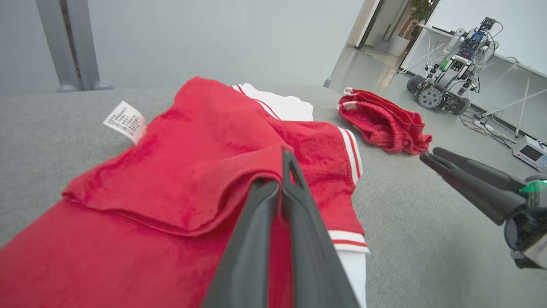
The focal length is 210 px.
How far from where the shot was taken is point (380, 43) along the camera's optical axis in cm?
390.9

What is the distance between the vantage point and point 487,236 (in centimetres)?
27.0

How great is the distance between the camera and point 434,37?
2716mm

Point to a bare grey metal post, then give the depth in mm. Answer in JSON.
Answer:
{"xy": [70, 42], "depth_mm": 412}

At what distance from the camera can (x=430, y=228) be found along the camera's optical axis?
24.8cm

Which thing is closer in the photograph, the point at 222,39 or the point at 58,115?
the point at 58,115

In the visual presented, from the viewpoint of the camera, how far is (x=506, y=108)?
7.076 ft

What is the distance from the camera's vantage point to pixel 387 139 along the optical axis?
34.4 cm

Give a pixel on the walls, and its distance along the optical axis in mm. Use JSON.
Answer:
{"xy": [213, 38], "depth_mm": 595}

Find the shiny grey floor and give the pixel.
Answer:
(376, 64)

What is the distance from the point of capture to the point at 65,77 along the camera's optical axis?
44.0 cm

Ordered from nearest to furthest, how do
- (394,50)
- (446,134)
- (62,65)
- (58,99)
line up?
(58,99), (62,65), (446,134), (394,50)

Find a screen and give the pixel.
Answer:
[532,153]

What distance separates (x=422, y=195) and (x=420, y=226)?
0.225ft

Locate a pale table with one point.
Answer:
(513, 60)

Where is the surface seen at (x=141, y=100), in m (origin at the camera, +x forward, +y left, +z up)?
(0.275, 0.177, 0.062)

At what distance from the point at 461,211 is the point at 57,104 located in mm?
548

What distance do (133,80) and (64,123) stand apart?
39.4 cm

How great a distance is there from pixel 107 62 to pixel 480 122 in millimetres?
3209

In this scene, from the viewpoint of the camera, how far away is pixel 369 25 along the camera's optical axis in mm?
3703

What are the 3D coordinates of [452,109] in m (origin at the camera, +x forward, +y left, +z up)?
(2.068, -1.821, 0.376)

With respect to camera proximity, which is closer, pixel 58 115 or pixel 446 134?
pixel 58 115
